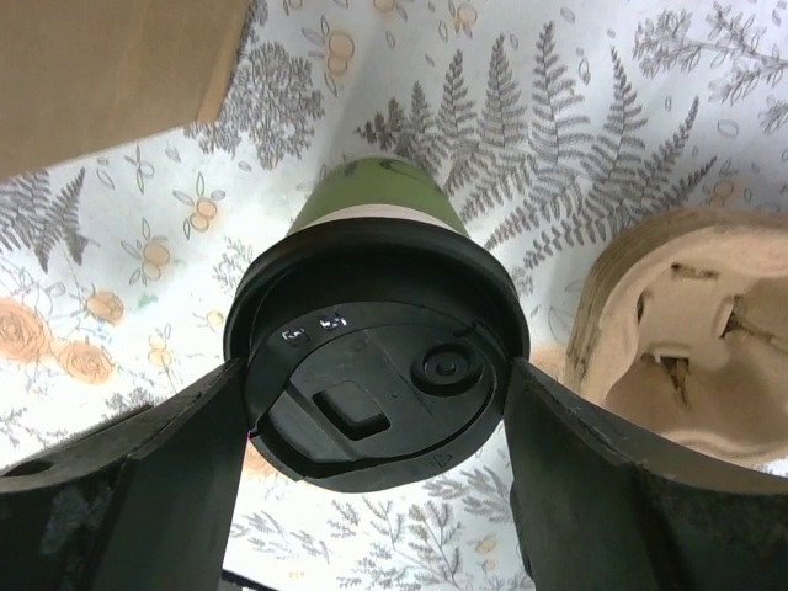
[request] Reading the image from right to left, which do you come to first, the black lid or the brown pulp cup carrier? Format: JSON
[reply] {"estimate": "the brown pulp cup carrier"}
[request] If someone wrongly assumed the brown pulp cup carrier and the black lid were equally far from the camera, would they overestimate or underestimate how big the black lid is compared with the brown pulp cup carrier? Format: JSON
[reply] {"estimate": "overestimate"}
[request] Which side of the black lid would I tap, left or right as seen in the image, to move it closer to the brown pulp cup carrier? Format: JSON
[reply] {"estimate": "left"}
